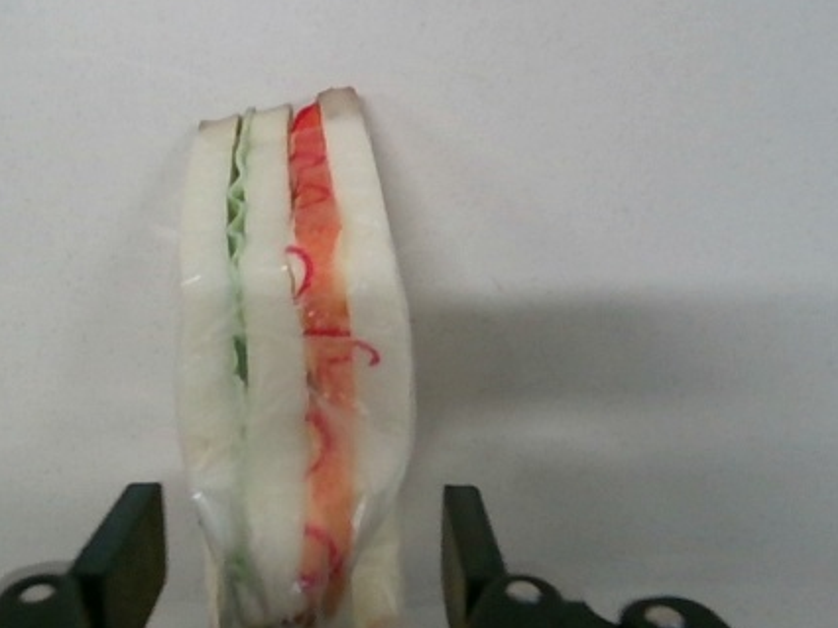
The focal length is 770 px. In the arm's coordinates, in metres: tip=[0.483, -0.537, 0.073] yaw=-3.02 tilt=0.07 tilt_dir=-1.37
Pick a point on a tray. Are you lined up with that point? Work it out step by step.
Tray: at (661, 50)
Going straight down, the gripper lands at: (306, 516)
Gap right in the picture ≈ 0.099 m
Gap up in the picture ≈ 0.109 m
Picture right, in the arm's axes = (cos(yaw), sin(yaw)) = (cos(-3.02), sin(-3.02)) = (-0.993, -0.121)
Picture up, in the arm's axes = (-sin(yaw), cos(yaw)) = (0.121, -0.993)
Move = gap right * picture right + gap up * picture up = 0.099 * (-0.993, -0.121) + 0.109 * (0.121, -0.993) = (-0.085, -0.120) m
Goal = tip + move = (0.483, -0.537) + (-0.085, -0.120) = (0.398, -0.657) m
Distance to move = sqrt((-0.085)^2 + (-0.120)^2) = 0.147 m
Lined up (within 0.02 m)? 0.147 >= 0.02, so no
